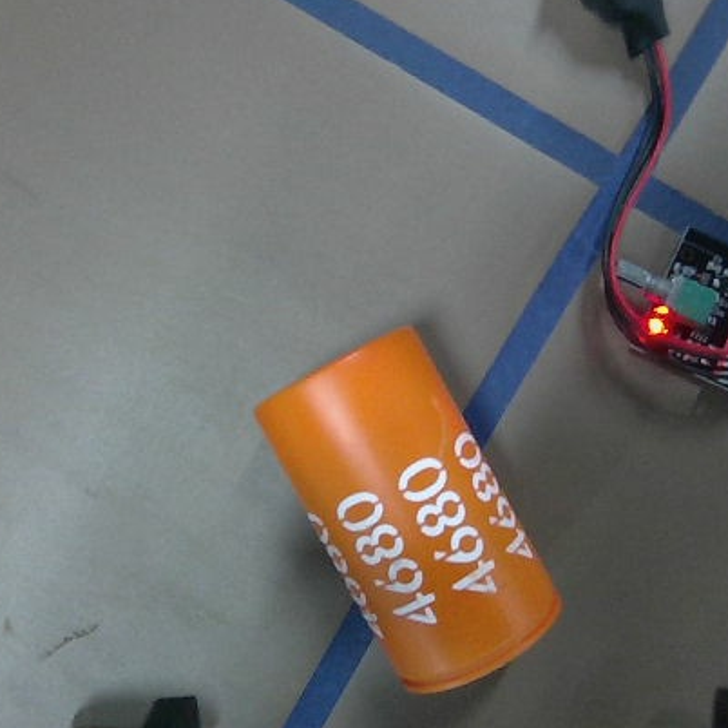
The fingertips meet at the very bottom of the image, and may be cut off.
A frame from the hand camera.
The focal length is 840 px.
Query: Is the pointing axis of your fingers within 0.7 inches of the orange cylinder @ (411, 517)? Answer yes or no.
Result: no
